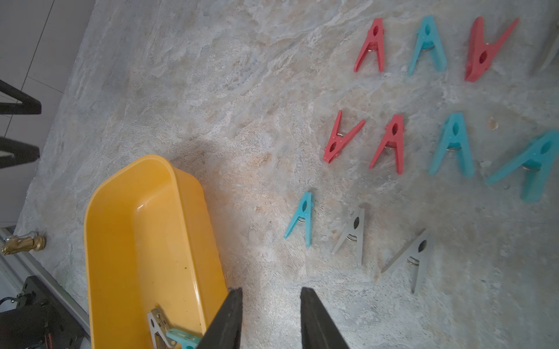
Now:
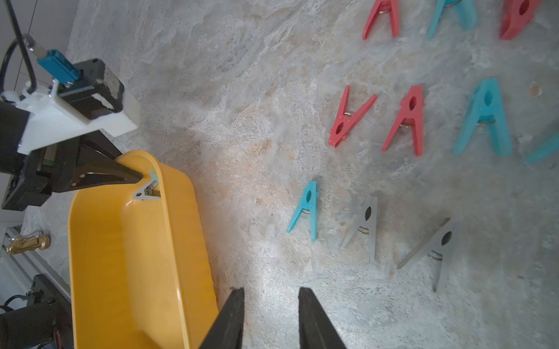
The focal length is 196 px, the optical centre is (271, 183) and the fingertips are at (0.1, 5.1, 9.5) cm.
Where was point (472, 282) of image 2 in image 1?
[444, 285]
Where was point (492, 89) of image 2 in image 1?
[458, 121]
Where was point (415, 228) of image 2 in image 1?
[397, 237]
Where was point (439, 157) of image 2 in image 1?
[417, 176]
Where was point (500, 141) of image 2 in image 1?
[466, 165]
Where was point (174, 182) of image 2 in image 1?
[187, 186]
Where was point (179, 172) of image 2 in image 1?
[191, 176]
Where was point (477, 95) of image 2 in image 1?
[447, 126]
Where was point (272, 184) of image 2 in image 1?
[271, 193]
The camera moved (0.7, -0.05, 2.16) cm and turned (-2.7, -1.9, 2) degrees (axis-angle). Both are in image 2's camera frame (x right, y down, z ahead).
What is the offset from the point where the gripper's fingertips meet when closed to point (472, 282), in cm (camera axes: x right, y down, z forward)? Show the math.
Match in image 1: (444, 285)
Lens distortion: small
Corrected for the turn = (444, 285) rotated by (2.7, 1.9, -2) degrees = (455, 270)
Shift in x = 455 - 472 = -17 px
Pixels from centre = 455 - 271 = 184 px
Depth = (focal length * move right - pixels from centre * move ahead) / shift = (196 * 0.7 - 184 * 2.16) / (-17) = (137.2 - 397.44) / (-17) = -260.24 / (-17) = 15.3 cm
Right of the camera ≈ 15.7 cm
Down from the camera ≈ 7.2 cm
From the fingertips = (right, down, depth) - fingertips = (15.7, 7.2, 15.3) - (0.1, 5.1, 9.5) = (15.6, 2.1, 5.8) cm
Would the fingertips close on that exact spot? no
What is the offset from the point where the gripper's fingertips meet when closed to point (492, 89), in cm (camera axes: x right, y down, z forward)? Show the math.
Match in image 1: (458, 121)
Lens distortion: small
Corrected for the turn = (458, 121) rotated by (2.7, 1.9, -2) degrees = (472, 101)
Shift in x = 472 - 492 = -20 px
Pixels from centre = 472 - 271 = 201 px
Depth = (focal length * move right - pixels from centre * move ahead) / shift = (196 * 0.7 - 201 * 2.16) / (-20) = (137.2 - 434.16) / (-20) = -296.96 / (-20) = 14.8 cm
Right of the camera ≈ 16.7 cm
Down from the camera ≈ -6.7 cm
From the fingertips = (right, down, depth) - fingertips = (16.7, -6.7, 14.8) - (0.1, 5.1, 9.5) = (16.6, -11.8, 5.3) cm
Would the fingertips close on that exact spot? no
